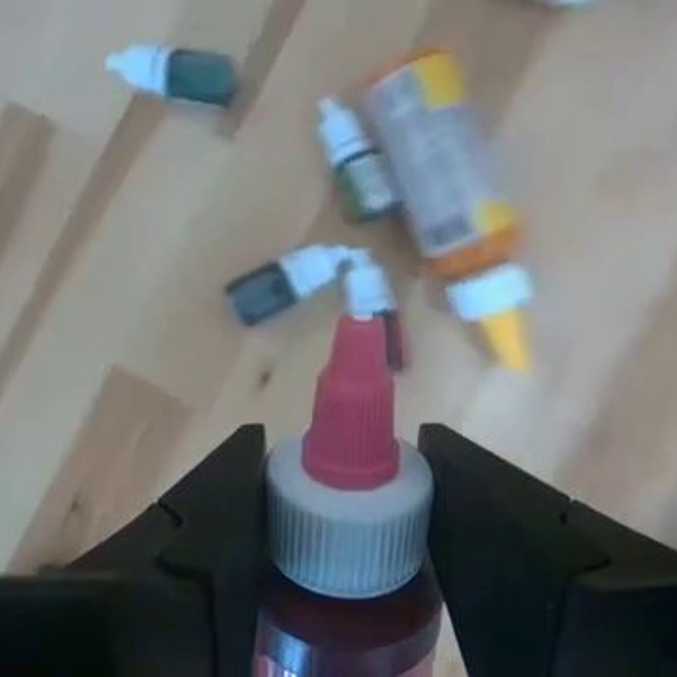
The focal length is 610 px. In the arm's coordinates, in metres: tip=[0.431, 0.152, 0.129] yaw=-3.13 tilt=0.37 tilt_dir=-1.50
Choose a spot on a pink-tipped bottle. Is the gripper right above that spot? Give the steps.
Pink-tipped bottle: pixel (350, 600)
Spot straight below the gripper: (343, 445)
Offset right in the image ≈ 0.000 m
Offset up in the image ≈ -0.020 m
Image right, in the arm's axes = (cos(yaw), sin(yaw)) = (cos(-3.13), sin(-3.13)) = (-1.000, -0.012)
Image up, in the arm's axes = (-sin(yaw), cos(yaw)) = (0.012, -1.000)
Move = offset right * image right + offset up * image up = 0.000 * (-1.000, -0.012) + (-0.020) * (0.012, -1.000) = (0.000, 0.020) m
Goal = tip + move = (0.431, 0.152) + (0.000, 0.020) = (0.431, 0.172) m
Distance to move = sqrt(0.000^2 + 0.020^2) = 0.02000 m
Lined up (within 0.02 m)? 0.02000 >= 0.02, so no
